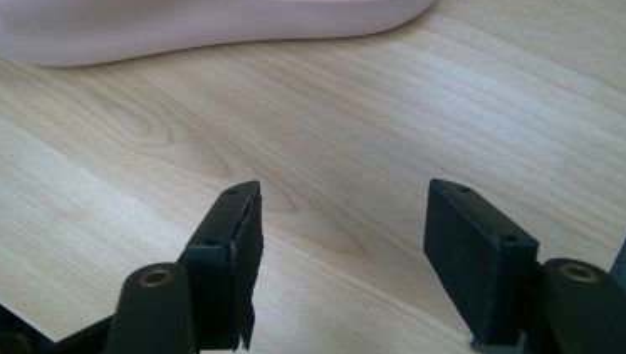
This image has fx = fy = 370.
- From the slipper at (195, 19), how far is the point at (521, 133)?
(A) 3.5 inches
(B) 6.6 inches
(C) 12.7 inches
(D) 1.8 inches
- (B)
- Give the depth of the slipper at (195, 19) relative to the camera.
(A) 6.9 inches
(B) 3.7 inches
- (A)
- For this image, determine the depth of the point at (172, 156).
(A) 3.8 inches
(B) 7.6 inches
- (B)
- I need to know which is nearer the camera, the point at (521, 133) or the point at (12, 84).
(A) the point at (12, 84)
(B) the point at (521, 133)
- (B)
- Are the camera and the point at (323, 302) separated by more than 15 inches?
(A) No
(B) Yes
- (A)
